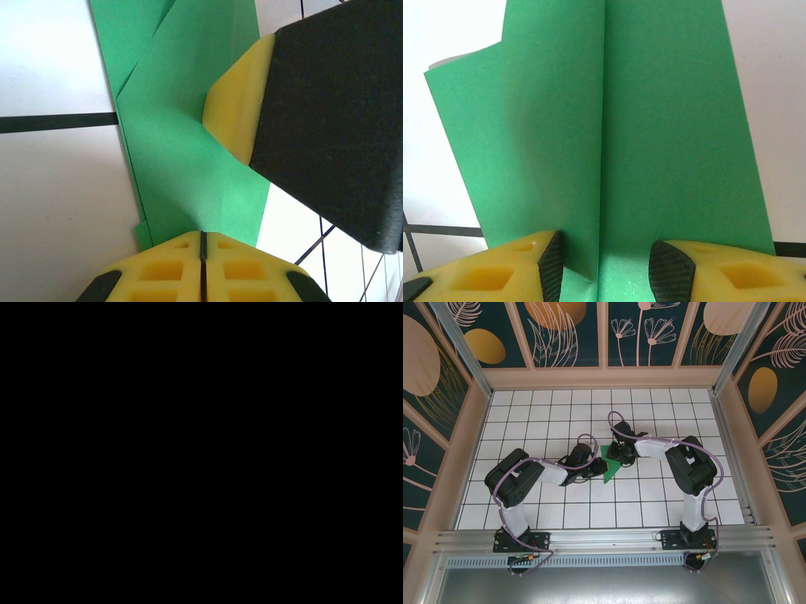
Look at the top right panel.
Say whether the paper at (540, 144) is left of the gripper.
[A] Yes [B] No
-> A
